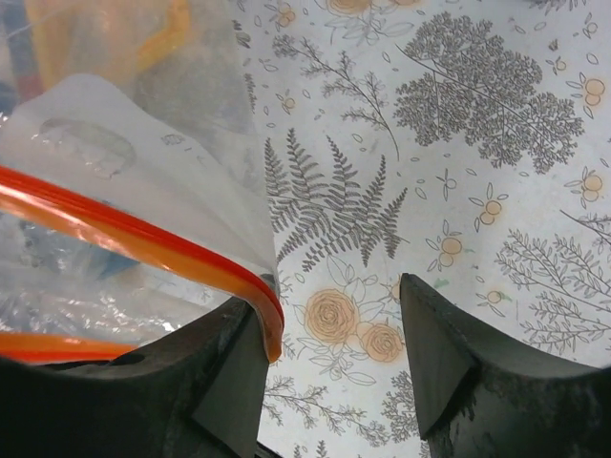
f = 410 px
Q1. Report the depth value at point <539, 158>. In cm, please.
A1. Somewhere near 25.2 cm.

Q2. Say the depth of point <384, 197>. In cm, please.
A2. Approximately 28.5 cm.

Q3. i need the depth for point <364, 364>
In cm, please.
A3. Maybe 28.9 cm.

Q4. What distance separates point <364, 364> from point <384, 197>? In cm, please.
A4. The distance is about 11.8 cm.

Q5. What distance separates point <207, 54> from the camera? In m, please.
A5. The camera is 0.332 m from point <207, 54>.

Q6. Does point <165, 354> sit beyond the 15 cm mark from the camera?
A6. No.

